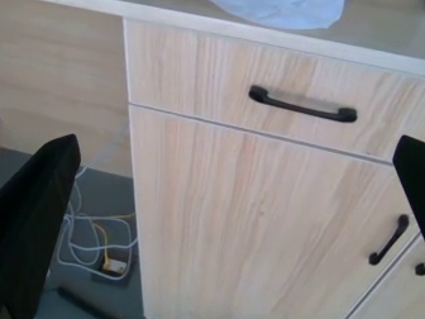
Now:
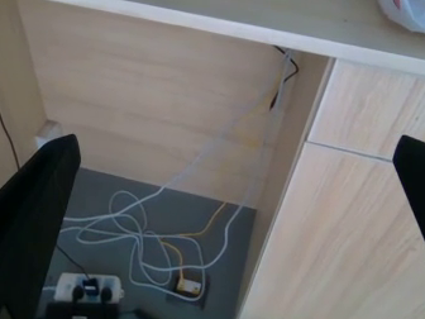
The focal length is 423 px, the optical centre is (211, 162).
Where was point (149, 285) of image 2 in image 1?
[76, 264]
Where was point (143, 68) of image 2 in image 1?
[60, 51]
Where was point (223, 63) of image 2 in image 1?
hidden
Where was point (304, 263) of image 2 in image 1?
[175, 232]
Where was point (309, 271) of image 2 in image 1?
[183, 240]
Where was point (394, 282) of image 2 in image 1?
[260, 250]
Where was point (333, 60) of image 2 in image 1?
[121, 18]
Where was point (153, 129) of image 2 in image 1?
[81, 112]
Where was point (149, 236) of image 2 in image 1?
[82, 217]
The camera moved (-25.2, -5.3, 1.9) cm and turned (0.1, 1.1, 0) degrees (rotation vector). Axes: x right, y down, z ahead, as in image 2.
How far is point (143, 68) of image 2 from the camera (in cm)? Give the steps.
In image 1: (60, 51)
Lens distortion: small
Corrected for the turn = (60, 51) rotated by (-0.1, -1.1, 0) degrees = (51, 51)
Shift in x = 51 - 143 = -92 px
Pixels from centre = 51 - 211 = -160 px
Depth = (focal length * move right - pixels from centre * move ahead) / shift = (423 * (-25.2) - (-160) * 1.9) / (-92) = (-10659.6 - (-304)) / (-92) = -10355.6 / (-92) = 112.6 cm
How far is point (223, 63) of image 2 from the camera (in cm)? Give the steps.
In image 1: hidden, so can't triangulate
Estimated depth ≈ 104.3 cm
